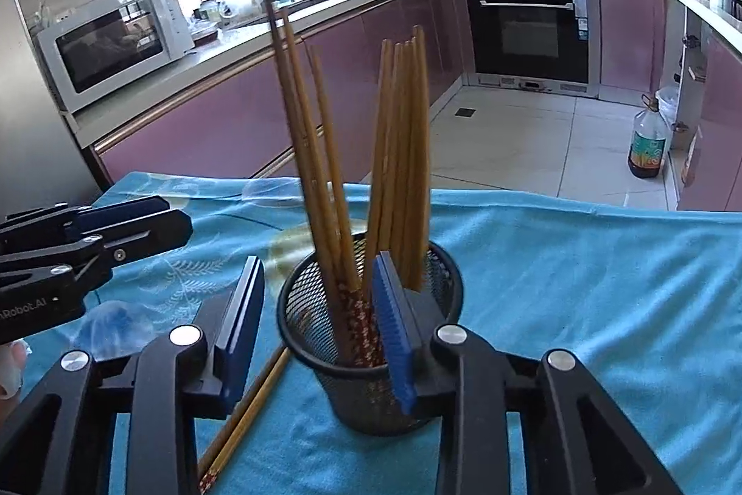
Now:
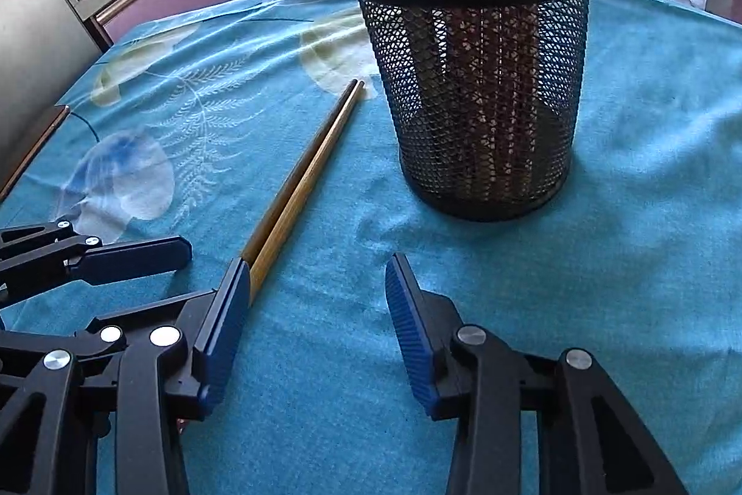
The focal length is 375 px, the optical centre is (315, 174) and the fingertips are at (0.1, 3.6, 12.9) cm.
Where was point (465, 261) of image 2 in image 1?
[358, 461]
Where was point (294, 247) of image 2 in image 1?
[252, 437]
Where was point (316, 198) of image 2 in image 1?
[268, 406]
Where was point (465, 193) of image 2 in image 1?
[364, 419]
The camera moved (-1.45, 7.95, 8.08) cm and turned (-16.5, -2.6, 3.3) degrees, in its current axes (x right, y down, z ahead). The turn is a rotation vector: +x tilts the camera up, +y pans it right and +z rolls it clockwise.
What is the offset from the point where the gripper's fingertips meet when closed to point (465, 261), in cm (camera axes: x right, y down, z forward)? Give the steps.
In image 1: (358, 461)
Lens distortion: significant, but it mostly cancels in the depth
Without the rotation = (358, 461) rotated by (16.5, 2.6, -3.3) degrees = (379, 316)
Disparity in x = 379 - 465 = -86 px
Pixels from centre = 379 - 315 = 64 px
Depth = (focal length * move right - pixels from centre * move ahead) / disparity = (375 * (-1.45) - 64 * 8.08) / (-86) = (-543.75 - 517.12) / (-86) = -1060.87 / (-86) = 12.3 cm
Right of the camera: about 5.3 cm
Down from the camera: about 3.1 cm
From the fingertips = (right, down, depth) - fingertips = (5.3, 3.1, 12.3) - (0.1, 3.6, 12.9) = (5.2, -0.5, -0.6) cm
Between the fingers? no
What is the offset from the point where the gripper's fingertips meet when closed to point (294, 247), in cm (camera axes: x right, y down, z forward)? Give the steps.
In image 1: (252, 437)
Lens distortion: too large to triangulate
Depth: about 16.3 cm
Right of the camera = (x - centre x) * depth / focal length = (294 - 315) * 16.3 / 375 = -0.9 cm
Down from the camera = (y - centre y) * depth / focal length = (247 - 174) * 16.3 / 375 = 3.2 cm
From the fingertips = (right, down, depth) - fingertips = (-0.9, 3.2, 16.3) - (0.1, 3.6, 12.9) = (-1.0, -0.4, 3.4) cm
Between the fingers? no
